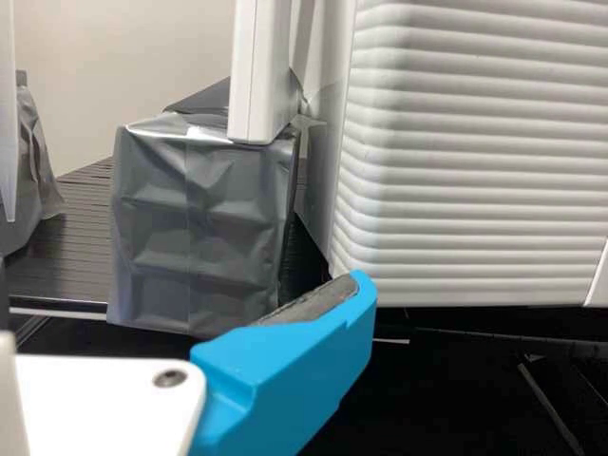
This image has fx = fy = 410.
how far between the surface at (x=180, y=325) and the surface at (x=422, y=301)
Roughly is fine.
I'd say 13 centimetres.
Depth of the surface at (x=396, y=312) from the viewer? Roughly is fine.
Close to 27 centimetres.
hey which is further back, the surface at (x=540, y=153) or the surface at (x=180, y=325)
That's the surface at (x=180, y=325).
Who is nearer to the camera, the surface at (x=450, y=23) or the surface at (x=352, y=76)?
I'd say the surface at (x=450, y=23).
Depth reading at the surface at (x=422, y=301)? Roughly is fine.
Maybe 20 centimetres.
Distance of the surface at (x=540, y=153) relative to the surface at (x=396, y=312)? Roughly is fine.
It's about 13 centimetres.
